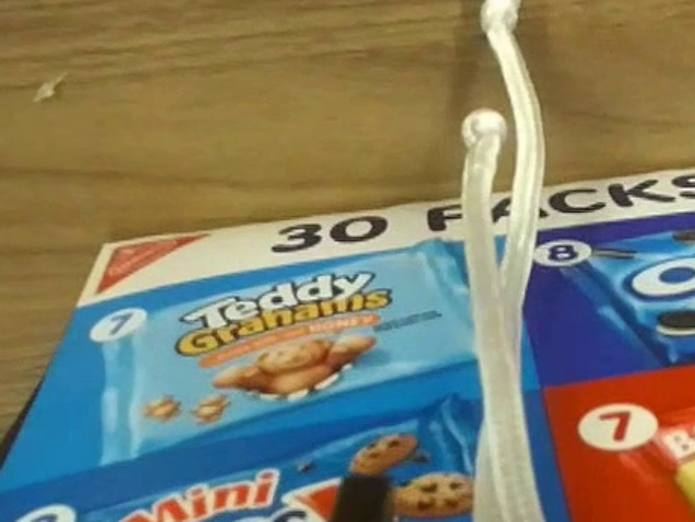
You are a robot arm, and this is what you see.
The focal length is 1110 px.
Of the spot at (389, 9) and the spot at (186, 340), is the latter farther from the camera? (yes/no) No.
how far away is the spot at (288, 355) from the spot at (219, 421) 27 mm.
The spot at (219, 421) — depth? 232 mm.
